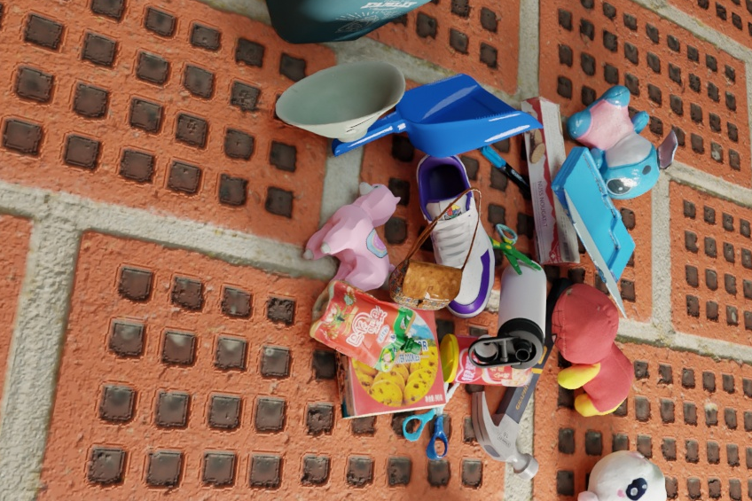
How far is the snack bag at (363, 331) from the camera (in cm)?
102.6
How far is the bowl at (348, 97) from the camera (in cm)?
106.8
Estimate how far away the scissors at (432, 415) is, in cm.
113.4
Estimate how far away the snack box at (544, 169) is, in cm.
132.1
